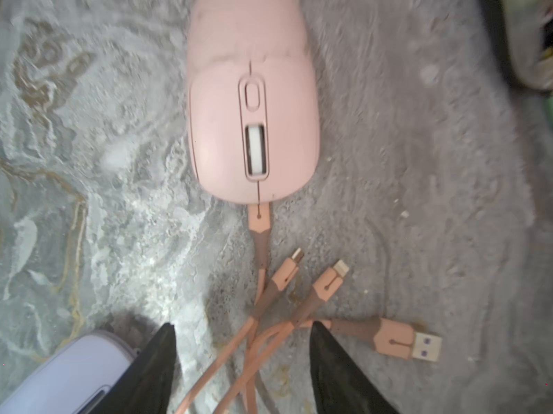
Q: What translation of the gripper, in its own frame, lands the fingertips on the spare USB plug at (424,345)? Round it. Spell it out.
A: Eight centimetres right; one centimetre down; one centimetre forward
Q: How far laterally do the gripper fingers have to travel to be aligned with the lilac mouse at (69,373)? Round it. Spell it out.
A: Seven centimetres left
